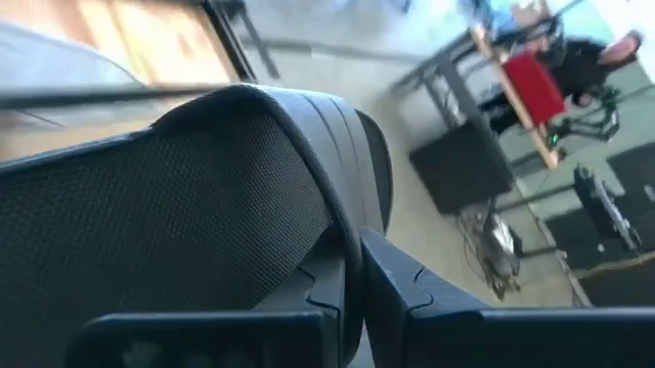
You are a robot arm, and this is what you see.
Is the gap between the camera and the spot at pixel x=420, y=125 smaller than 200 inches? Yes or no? yes
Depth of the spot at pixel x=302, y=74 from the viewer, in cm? Somewhere near 215 centimeters.
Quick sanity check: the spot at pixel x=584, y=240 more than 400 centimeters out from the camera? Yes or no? no
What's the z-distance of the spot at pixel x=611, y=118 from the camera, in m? About 2.59 meters.
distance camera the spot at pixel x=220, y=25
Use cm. 52 centimeters or so.
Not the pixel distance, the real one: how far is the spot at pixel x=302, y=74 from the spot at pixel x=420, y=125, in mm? 1359 millimeters
